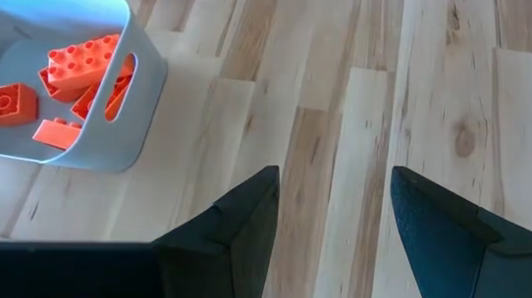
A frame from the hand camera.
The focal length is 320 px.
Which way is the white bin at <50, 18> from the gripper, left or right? left
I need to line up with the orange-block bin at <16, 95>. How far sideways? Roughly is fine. 29 cm left
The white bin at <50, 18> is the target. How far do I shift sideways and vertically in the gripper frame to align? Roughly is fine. 26 cm left, 5 cm up
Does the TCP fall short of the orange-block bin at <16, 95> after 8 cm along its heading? yes
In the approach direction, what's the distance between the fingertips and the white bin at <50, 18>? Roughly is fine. approx. 22 cm
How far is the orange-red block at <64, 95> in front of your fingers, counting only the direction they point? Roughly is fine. approx. 19 cm
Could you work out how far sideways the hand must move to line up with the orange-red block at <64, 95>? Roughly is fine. 24 cm left
